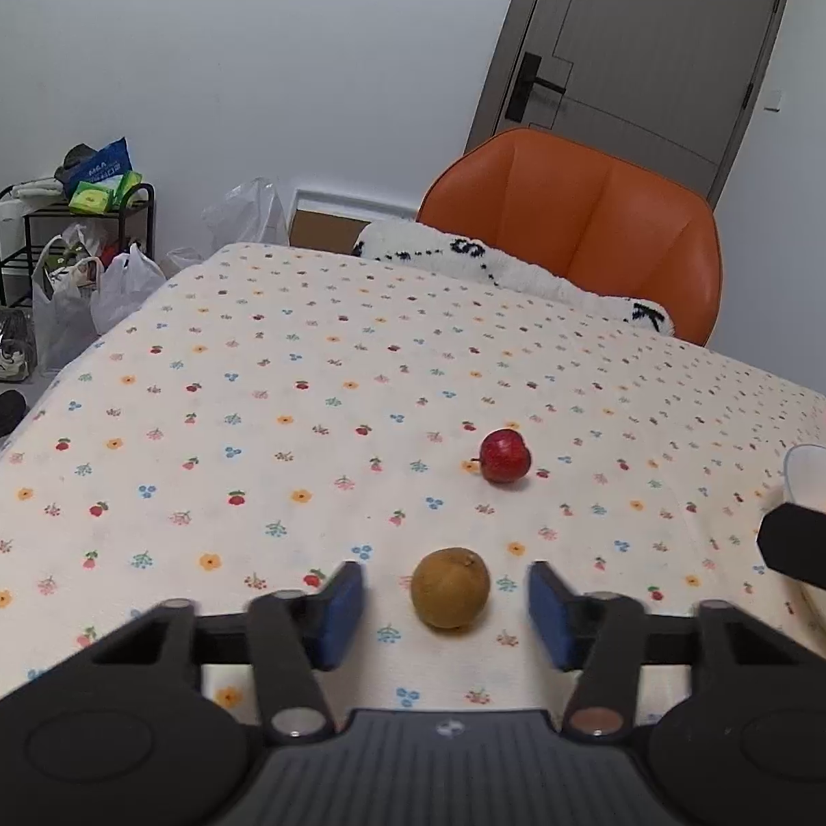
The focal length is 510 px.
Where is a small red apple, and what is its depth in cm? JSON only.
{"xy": [505, 456], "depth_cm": 22.2}
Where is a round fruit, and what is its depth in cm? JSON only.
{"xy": [452, 582], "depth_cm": 15.6}
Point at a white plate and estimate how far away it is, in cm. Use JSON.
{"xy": [816, 471], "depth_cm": 27.9}
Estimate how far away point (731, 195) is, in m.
1.38
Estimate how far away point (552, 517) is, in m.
0.22
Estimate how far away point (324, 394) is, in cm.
25.1
